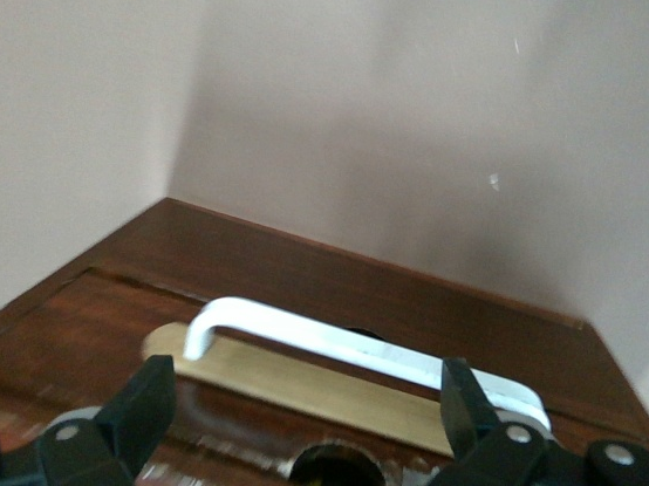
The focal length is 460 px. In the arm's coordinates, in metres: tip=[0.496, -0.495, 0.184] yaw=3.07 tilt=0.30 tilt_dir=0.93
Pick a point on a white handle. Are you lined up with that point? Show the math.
White handle: at (356, 351)
Going straight down, the gripper lands at: (363, 208)
Error right in the image ≈ 0.014 m
Error up in the image ≈ -0.011 m
Image right, in the arm's axes = (cos(yaw), sin(yaw)) = (cos(3.07), sin(3.07)) = (-0.997, 0.072)
Image up, in the arm's axes = (-sin(yaw), cos(yaw)) = (-0.072, -0.997)
Move = error right × image right + error up × image up = 0.014 × (-0.997, 0.072) + (-0.011) × (-0.072, -0.997) = (-0.013, 0.012) m
New position = tip + move = (0.496, -0.495) + (-0.013, 0.012) = (0.483, -0.483) m
Length of the move = √((-0.013)² + 0.012²) = 0.018 m
Lined up (within 0.02 m)? 0.018 < 0.02, so yes
